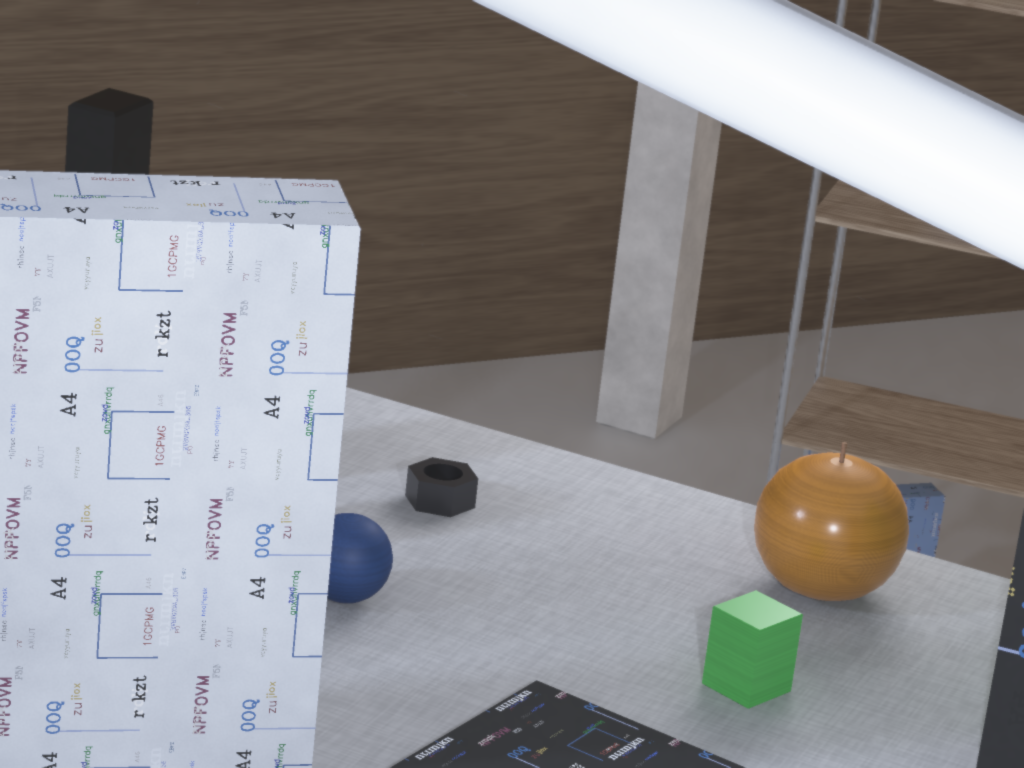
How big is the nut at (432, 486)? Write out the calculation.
Physical size ~ 3.6 cm
Edges: (406, 483), (476, 491)
Size in the image = sqrt((476 - 406)**2 + (491 - 483)**2) = 70 px
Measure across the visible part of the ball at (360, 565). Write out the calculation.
Physical size ~ 4.0 cm
Edges: (357, 602), (365, 516)
Size in the image = sqrt((365 - 357)**2 + (602 - 516)**2) = 86 px
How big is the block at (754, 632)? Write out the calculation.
Physical size ~ 5.3 cm
Edges: (743, 705), (760, 593)
Size in the image = sqrt((760 - 743)**2 + (705 - 593)**2) = 113 px
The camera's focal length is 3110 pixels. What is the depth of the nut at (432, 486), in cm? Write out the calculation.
Depth = focal length * physical size / size in the image = 3110 * 3.6 / 70 = 159.9 cm
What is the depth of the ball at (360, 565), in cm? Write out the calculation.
Depth = focal length * physical size / size in the image = 3110 * 4.0 / 86 = 144.7 cm
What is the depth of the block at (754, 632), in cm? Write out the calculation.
Depth = focal length * physical size / size in the image = 3110 * 5.3 / 113 = 145.9 cm
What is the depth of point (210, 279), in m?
1.206
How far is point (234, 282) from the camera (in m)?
1.209
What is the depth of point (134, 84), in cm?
378.9
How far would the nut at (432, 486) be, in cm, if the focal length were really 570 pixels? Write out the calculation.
Depth = focal length * physical size / size in the image = 570 * 3.6 / 70 = 29.3 cm
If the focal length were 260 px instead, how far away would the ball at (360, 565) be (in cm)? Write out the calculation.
Depth = focal length * physical size / size in the image = 260 * 4.0 / 86 = 12.1 cm
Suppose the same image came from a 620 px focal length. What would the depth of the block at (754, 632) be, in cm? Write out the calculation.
Depth = focal length * physical size / size in the image = 620 * 5.3 / 113 = 29.1 cm
